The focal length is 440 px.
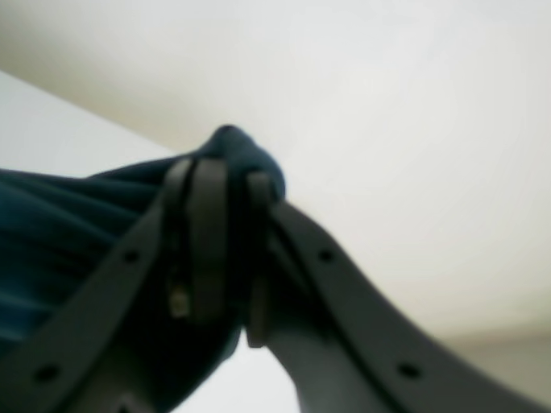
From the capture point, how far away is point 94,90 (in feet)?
2.042

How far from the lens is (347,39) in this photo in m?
0.547

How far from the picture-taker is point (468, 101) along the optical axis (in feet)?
2.005

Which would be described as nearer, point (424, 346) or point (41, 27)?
point (424, 346)

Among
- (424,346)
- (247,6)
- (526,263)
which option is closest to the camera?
(424,346)

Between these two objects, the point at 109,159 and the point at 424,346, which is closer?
the point at 424,346

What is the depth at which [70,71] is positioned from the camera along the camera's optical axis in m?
0.599

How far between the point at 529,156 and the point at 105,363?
740mm

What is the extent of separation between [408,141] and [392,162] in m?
0.046

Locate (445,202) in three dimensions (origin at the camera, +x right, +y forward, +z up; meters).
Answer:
(0.280, 0.775, 0.006)

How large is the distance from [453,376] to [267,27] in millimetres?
535

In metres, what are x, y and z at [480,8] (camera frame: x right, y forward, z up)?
(0.223, 0.516, 0.218)

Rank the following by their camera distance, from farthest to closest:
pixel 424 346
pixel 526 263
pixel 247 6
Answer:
pixel 526 263 > pixel 247 6 > pixel 424 346

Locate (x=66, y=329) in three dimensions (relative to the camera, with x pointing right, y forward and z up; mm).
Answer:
(-31, 62, -18)

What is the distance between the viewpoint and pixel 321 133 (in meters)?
0.662

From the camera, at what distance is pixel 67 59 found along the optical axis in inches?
22.92

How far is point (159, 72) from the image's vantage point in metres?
0.586

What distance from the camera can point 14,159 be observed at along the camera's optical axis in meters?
0.478

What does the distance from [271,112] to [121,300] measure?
583 millimetres

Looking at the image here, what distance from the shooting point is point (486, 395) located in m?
0.056

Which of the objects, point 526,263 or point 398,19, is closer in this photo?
point 398,19

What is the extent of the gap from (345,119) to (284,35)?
0.156 meters

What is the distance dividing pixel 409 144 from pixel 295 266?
62.7 cm
